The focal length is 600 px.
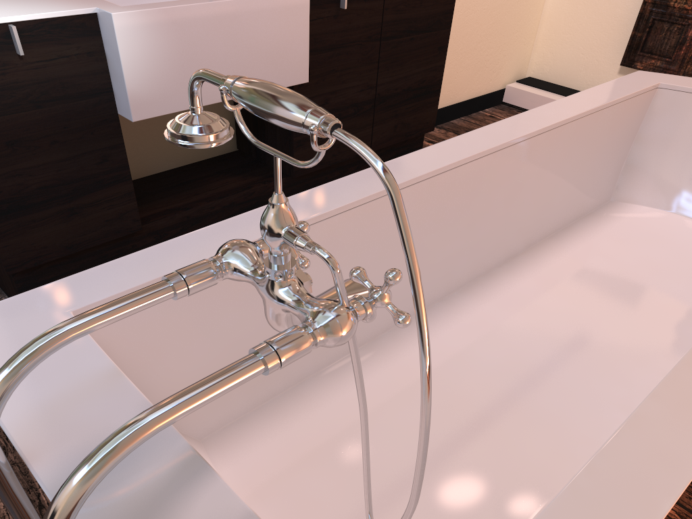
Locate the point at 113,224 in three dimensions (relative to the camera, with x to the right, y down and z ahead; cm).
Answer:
(-70, -18, 182)

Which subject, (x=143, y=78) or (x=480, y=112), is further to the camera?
(x=480, y=112)

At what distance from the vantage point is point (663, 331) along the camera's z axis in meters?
1.46

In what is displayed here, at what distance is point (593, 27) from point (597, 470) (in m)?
3.35

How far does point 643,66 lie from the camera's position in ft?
10.5

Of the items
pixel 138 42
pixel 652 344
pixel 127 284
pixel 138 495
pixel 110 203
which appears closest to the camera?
pixel 138 495

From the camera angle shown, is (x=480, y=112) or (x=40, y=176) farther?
(x=480, y=112)

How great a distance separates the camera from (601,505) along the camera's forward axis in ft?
2.05

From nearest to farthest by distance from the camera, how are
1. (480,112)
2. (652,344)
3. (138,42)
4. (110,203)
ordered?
(652,344), (138,42), (110,203), (480,112)

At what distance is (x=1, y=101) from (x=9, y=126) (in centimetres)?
6

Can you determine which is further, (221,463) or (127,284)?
(221,463)

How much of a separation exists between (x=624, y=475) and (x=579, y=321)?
0.87 m

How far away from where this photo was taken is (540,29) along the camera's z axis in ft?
11.8

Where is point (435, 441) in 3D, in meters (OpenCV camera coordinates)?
(0.17, 0.31, 1.16)

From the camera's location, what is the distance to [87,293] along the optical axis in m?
0.86

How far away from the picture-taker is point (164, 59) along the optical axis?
1582 mm

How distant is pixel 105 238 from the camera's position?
1821 mm

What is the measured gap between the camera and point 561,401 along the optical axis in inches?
49.4

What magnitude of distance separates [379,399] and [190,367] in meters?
0.40

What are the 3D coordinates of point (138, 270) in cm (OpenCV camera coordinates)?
(-32, -2, 92)

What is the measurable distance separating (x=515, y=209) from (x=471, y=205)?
230 mm

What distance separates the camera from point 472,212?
1470mm

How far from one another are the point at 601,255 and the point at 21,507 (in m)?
1.56
